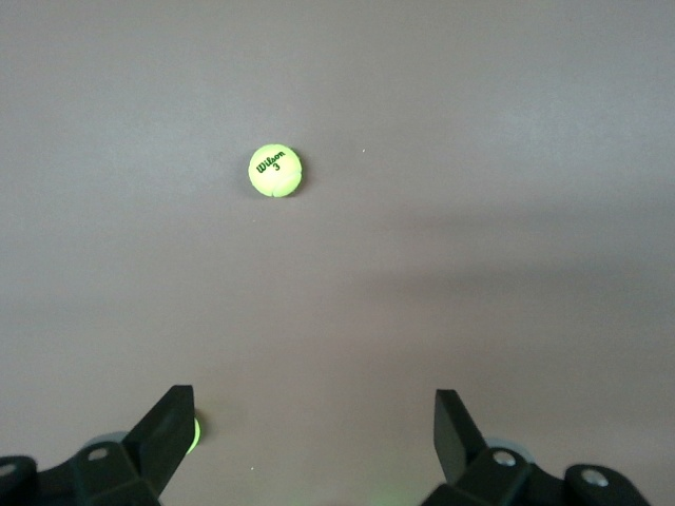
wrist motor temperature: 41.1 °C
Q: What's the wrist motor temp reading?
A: 41.1 °C
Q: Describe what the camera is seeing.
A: A plain grey surface with a yellow-green ball on it, another yellow-green object mostly hidden behind the left finger, and two black gripper fingers at the bottom.
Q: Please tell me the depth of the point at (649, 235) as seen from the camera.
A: ~60.0 centimetres
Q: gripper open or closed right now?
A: It's open.
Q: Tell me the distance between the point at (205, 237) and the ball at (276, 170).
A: ~16.1 centimetres
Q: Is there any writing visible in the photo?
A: Yes, there's some printed text visible.
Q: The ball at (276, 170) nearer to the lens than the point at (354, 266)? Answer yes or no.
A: yes
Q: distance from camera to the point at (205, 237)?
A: ~58.8 centimetres
